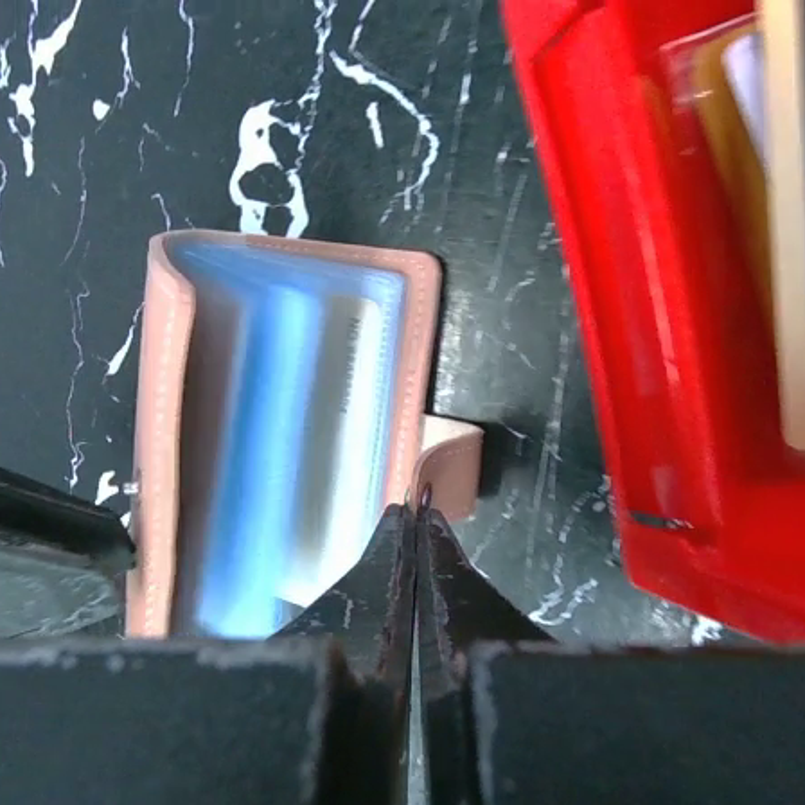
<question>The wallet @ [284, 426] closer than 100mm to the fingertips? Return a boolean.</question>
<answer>True</answer>
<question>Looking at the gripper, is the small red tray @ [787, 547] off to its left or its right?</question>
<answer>It's right for the small red tray @ [787, 547].</answer>
